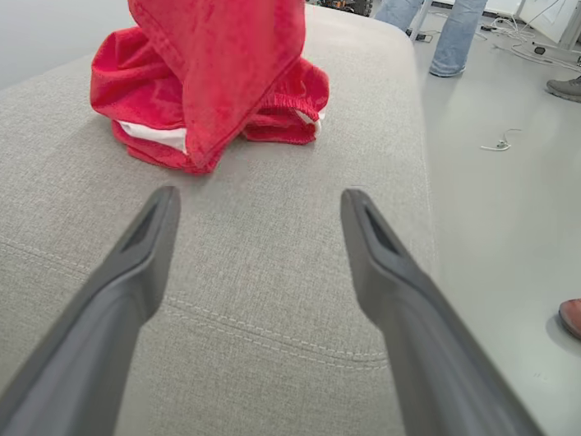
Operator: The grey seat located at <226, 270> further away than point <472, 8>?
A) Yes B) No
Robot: B
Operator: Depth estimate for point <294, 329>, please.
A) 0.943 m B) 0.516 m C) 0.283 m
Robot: C
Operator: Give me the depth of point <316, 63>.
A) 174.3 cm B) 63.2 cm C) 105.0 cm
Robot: B
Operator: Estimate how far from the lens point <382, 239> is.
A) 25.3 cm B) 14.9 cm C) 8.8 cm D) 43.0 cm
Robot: C
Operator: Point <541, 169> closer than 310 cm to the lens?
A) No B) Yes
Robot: B
